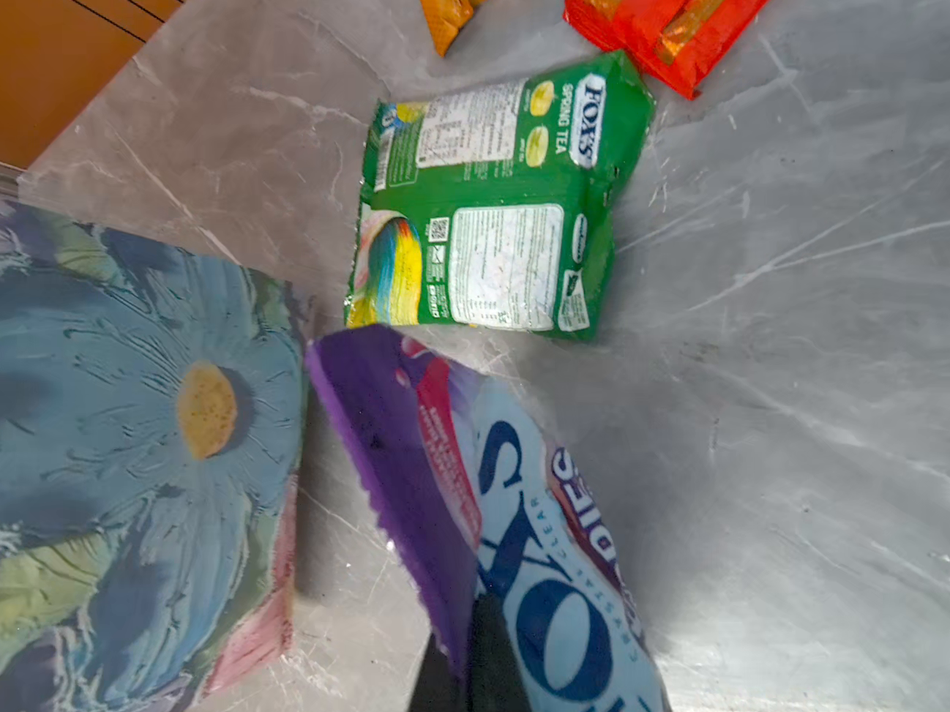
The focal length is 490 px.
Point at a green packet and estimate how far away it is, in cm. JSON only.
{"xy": [496, 171], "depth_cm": 25.5}
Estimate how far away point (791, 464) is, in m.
0.199
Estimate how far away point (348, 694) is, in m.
0.305
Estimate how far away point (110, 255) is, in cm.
21.8
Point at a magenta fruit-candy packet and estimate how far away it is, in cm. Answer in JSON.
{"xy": [477, 494], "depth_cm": 10.1}
